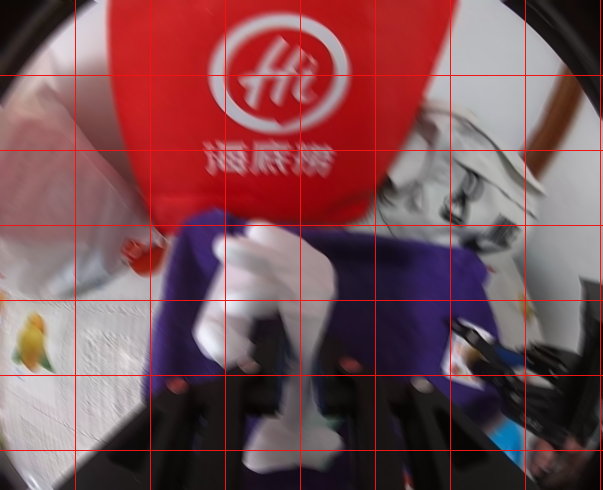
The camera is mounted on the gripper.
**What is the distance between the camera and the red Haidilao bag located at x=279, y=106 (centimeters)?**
About 12.3cm.

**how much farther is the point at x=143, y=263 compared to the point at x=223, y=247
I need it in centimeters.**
It's 9.0cm farther away.

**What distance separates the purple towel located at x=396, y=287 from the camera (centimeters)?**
The camera is 22.4cm from the purple towel located at x=396, y=287.

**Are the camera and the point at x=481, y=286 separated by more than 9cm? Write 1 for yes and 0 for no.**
1

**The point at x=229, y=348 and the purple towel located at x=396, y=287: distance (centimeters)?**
Straight line: 18.2cm.

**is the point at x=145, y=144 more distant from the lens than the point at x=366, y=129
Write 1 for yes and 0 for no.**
0

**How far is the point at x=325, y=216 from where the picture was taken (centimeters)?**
22.4cm, roughly.

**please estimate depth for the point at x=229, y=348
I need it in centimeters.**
About 10.4cm.

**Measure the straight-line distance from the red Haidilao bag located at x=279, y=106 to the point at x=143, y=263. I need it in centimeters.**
That's roughly 18.1cm.

